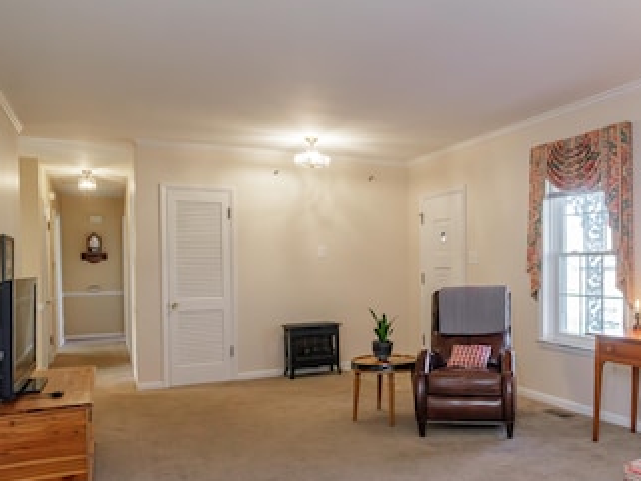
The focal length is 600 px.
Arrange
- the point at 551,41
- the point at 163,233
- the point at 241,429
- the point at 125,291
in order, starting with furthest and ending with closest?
1. the point at 125,291
2. the point at 163,233
3. the point at 241,429
4. the point at 551,41

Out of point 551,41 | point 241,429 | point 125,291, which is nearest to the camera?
point 551,41

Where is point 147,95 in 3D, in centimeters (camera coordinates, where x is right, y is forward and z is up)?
(-118, 474, 103)

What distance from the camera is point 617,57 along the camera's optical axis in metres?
3.43

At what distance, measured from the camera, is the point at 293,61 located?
3832 mm

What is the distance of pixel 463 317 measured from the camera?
464 centimetres

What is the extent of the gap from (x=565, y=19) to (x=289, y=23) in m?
1.43

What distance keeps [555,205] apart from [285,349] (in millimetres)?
3285

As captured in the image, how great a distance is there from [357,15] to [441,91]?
4.42 feet

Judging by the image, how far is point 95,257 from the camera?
1097 cm

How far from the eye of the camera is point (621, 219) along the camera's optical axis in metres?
3.90

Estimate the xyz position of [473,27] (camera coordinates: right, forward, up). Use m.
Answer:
(0.82, 3.15, 1.13)

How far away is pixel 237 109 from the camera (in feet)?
16.4

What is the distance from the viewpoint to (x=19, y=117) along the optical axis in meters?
5.60

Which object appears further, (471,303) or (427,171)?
(427,171)

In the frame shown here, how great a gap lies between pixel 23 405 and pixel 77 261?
26.6 ft

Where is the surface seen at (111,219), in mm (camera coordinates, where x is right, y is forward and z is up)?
(-3412, 11215, 322)

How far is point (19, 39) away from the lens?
3786 mm

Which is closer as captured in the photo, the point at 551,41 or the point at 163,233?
the point at 551,41

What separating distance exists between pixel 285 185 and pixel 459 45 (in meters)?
3.54

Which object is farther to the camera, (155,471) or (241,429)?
(241,429)

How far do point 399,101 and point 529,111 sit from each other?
1100 millimetres

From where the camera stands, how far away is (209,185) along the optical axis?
6.47 metres
